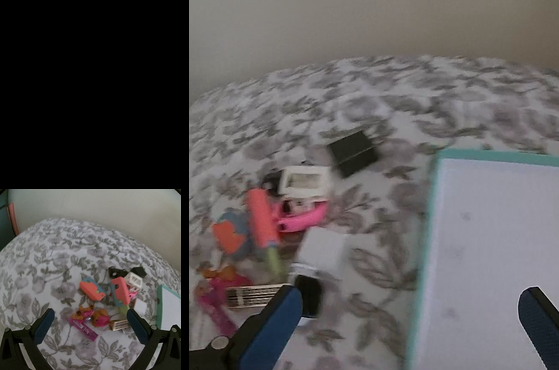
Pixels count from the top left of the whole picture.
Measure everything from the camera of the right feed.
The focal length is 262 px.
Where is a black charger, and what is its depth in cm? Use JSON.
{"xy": [354, 151], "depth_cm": 28.9}
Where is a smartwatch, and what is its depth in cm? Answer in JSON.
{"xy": [310, 293], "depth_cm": 20.3}
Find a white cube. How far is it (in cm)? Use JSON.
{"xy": [324, 253], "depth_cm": 22.5}
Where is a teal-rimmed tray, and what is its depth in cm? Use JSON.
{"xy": [543, 160], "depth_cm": 25.0}
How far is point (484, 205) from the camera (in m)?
0.256
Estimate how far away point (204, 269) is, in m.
0.260
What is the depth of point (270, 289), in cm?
20.7
